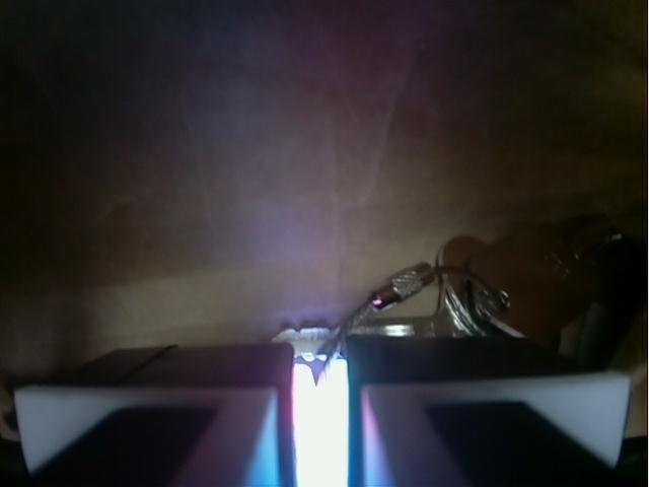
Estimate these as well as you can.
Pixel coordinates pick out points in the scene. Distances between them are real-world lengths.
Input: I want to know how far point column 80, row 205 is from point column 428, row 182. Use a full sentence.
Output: In the real scene, point column 80, row 205 and point column 428, row 182 are separated by 6.4 cm, point to point.
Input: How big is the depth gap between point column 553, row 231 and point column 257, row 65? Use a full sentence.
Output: Measured from the camera, point column 553, row 231 sits behind point column 257, row 65 by 3.5 cm.
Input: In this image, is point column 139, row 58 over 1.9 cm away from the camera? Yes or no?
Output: yes
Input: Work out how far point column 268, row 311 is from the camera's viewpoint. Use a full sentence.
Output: Measured from the camera, point column 268, row 311 is 6.7 cm away.
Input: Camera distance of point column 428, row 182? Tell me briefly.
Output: Point column 428, row 182 is at a depth of 6.8 cm.
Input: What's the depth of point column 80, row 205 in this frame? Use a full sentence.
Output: Along the camera's viewing axis, point column 80, row 205 is 5.3 cm out.
